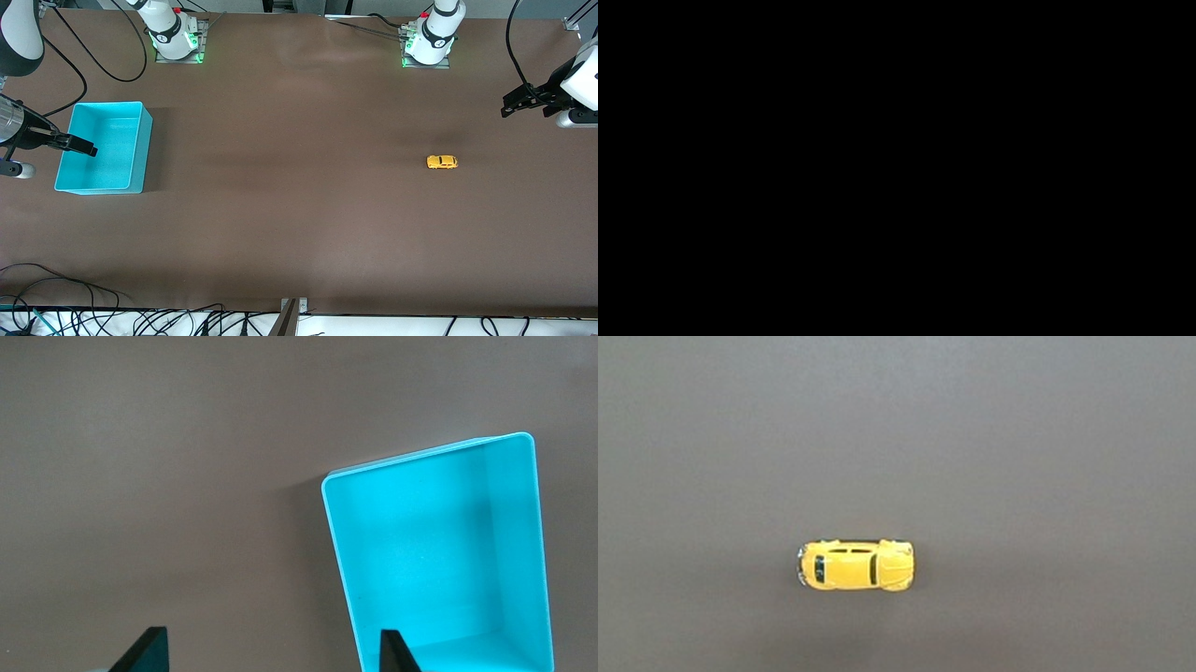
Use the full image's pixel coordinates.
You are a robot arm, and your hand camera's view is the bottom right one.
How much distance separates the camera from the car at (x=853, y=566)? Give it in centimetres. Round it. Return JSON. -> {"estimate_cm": 57}
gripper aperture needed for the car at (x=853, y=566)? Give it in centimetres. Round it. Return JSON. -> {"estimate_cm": 5}
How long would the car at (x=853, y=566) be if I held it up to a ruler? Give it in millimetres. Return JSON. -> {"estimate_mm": 108}
